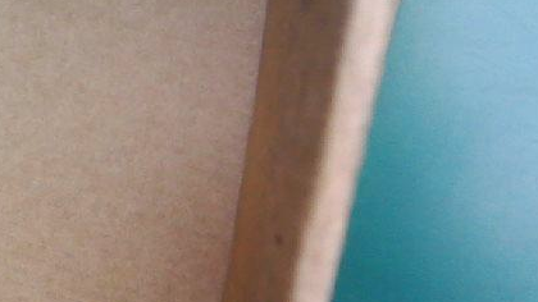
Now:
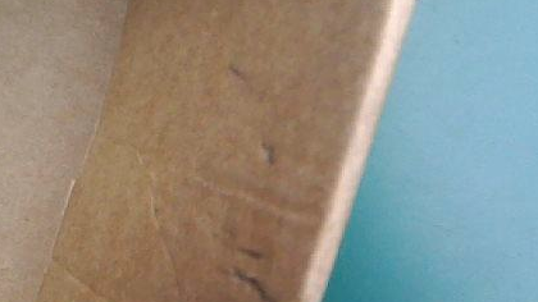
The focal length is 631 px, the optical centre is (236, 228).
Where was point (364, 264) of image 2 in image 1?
[471, 208]
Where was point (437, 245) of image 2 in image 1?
out of view
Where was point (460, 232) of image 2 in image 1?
out of view
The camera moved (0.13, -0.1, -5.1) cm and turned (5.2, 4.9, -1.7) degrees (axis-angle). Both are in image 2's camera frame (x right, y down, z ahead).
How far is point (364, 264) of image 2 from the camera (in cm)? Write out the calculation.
In image 1: (471, 208)
Lens distortion: small
Without the rotation = (471, 208) rotated by (-5.2, -4.9, 1.7) degrees = (411, 271)
Shift in x = 411 - 364 = 47 px
Pixels from centre = 411 - 236 = 175 px
Depth = (focal length * move right - pixels from centre * move ahead) / shift = (631 * 0.13 - 175 * (-5.1)) / 47 = (82.03 - (-892.5)) / 47 = 974.53 / 47 = 20.7 cm
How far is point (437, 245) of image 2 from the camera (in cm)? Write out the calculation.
In image 1: out of view, so can't triangulate
Estimated depth ~ 20.4 cm
